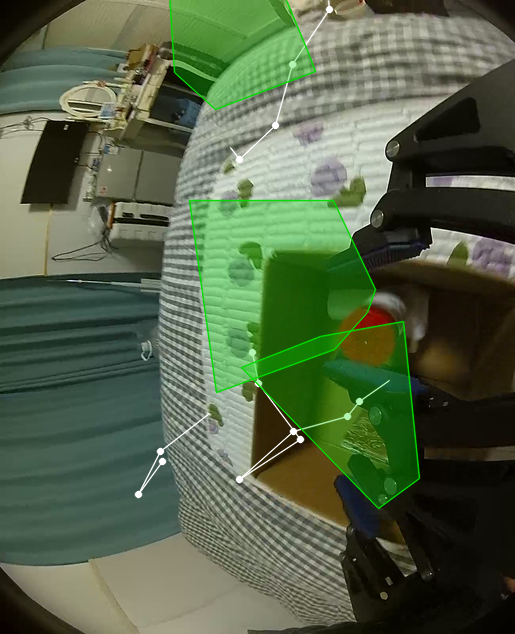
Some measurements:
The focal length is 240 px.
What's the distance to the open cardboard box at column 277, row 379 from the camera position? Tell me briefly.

Around 21.4 centimeters.

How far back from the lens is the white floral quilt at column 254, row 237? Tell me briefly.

Around 31.7 centimeters.

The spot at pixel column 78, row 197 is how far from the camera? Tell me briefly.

131.9 centimeters from the camera.

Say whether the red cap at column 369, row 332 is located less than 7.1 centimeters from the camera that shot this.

No

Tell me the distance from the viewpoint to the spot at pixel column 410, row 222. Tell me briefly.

Approximately 6.4 centimeters.

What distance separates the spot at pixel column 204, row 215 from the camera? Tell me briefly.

Close to 38.0 centimeters.

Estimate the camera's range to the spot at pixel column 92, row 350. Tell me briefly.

It's about 173.1 centimeters away.

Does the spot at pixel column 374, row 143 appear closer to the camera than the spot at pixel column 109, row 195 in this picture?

Yes

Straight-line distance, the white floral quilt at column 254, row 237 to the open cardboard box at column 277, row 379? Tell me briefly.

Approximately 19.6 centimeters.

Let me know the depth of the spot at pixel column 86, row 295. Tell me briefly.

It's roughly 163.8 centimeters from the lens.

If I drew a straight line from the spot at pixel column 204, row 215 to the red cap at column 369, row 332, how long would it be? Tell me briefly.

I get 34.7 centimeters.

